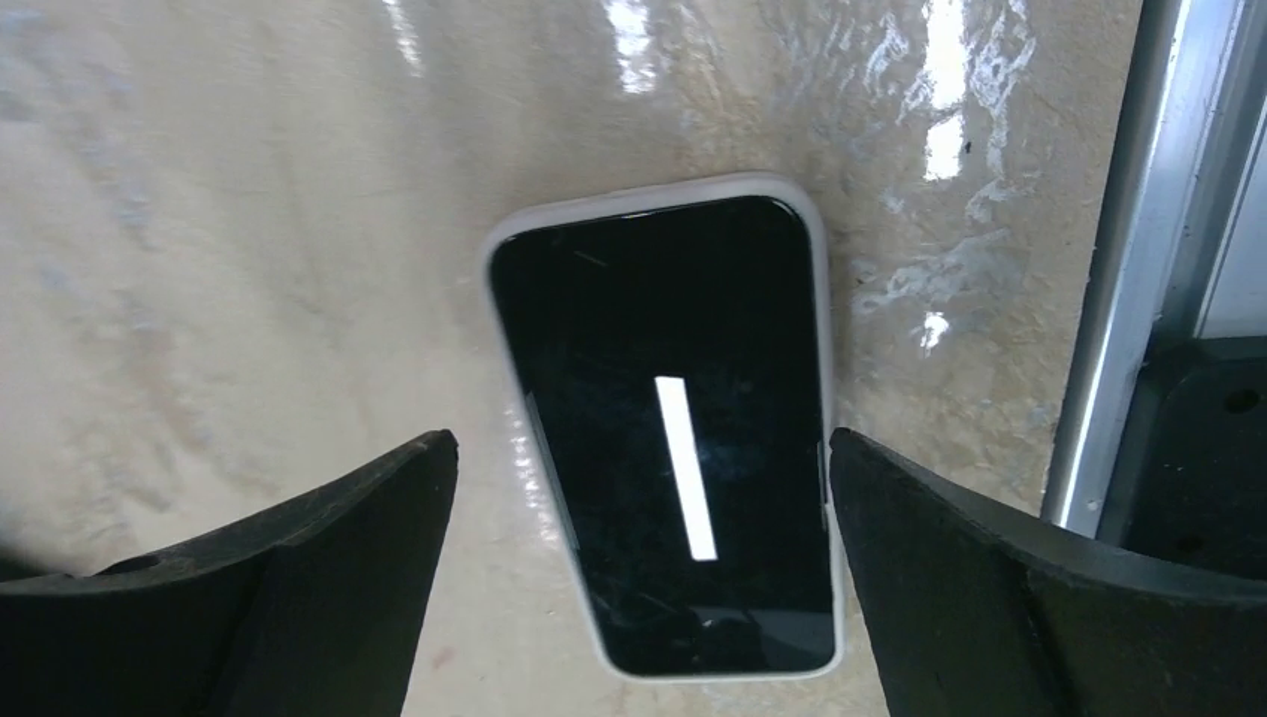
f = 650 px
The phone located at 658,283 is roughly 7.2 centimetres across.
